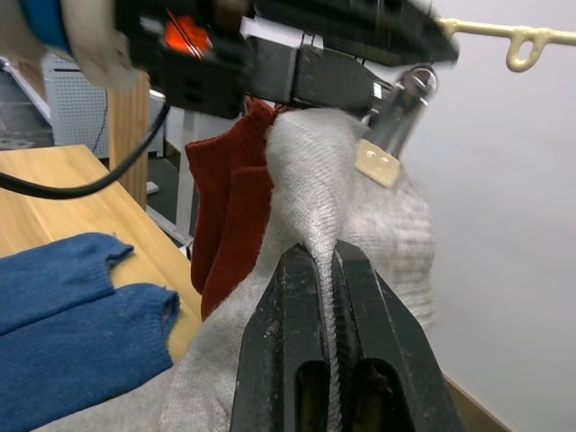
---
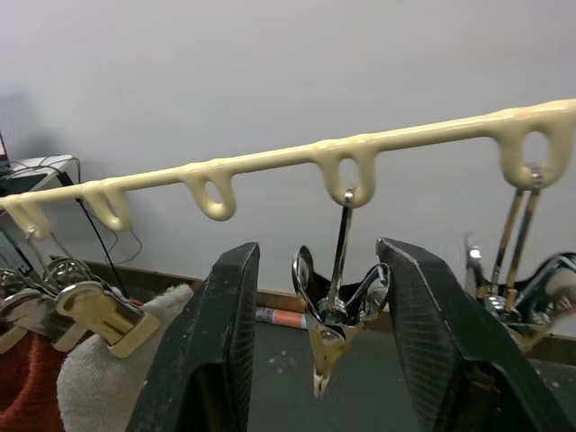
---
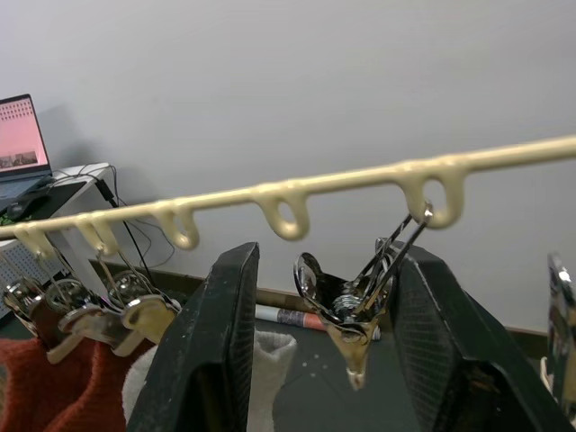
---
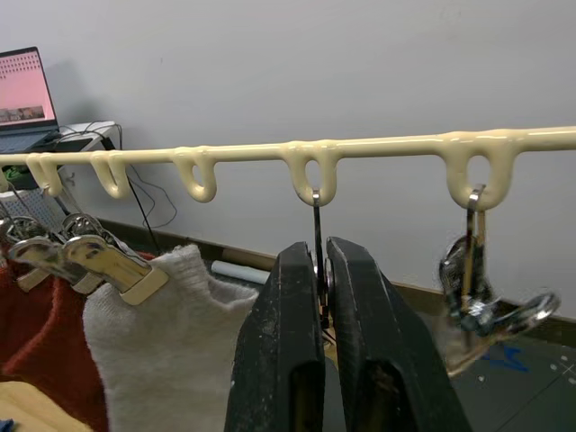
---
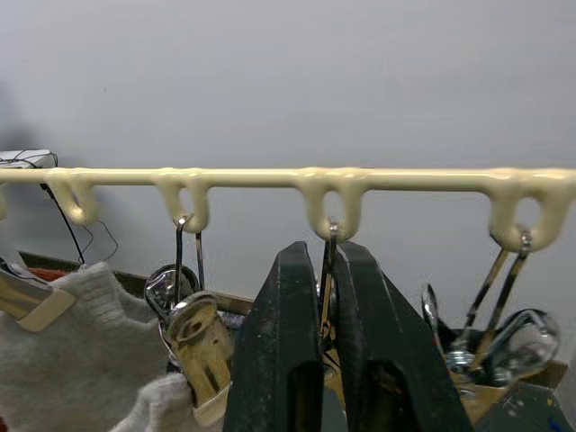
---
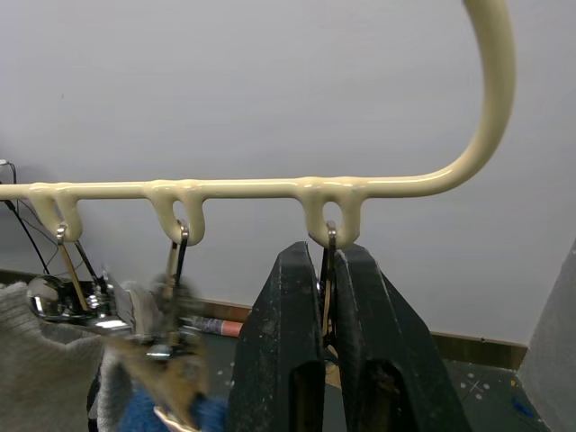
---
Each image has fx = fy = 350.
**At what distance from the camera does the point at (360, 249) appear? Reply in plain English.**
Roughly 8.7 centimeters from the viewpoint.

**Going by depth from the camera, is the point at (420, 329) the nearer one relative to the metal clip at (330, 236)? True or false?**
true

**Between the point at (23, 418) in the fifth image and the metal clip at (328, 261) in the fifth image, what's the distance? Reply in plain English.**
Roughly 17.8 centimeters.

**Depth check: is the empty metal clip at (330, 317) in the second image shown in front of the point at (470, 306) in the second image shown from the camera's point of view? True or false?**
false

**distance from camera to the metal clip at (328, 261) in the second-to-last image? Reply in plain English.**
Around 9.3 centimeters.

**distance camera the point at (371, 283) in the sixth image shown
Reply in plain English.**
I'd estimate 7.5 centimeters.

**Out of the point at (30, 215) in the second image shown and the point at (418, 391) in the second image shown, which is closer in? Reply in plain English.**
The point at (418, 391) in the second image shown, it seems.

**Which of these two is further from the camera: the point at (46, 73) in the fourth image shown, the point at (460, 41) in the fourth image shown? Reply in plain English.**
My answer is the point at (46, 73) in the fourth image shown.

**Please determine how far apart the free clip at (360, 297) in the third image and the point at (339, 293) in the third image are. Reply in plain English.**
The distance is about 0.6 centimeters.

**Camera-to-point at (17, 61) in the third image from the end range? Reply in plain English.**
It's about 100.2 centimeters away.

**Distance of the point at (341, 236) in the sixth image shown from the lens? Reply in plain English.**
Approximately 9.2 centimeters.

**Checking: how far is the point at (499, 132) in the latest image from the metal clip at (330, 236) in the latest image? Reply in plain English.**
Best guess: 4.5 centimeters.

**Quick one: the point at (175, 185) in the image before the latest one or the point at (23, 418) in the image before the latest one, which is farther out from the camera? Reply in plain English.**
the point at (23, 418) in the image before the latest one

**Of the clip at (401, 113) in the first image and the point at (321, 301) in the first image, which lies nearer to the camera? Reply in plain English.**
The point at (321, 301) in the first image is the nearer one.

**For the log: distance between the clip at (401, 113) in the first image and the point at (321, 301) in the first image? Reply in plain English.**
~9.3 centimeters

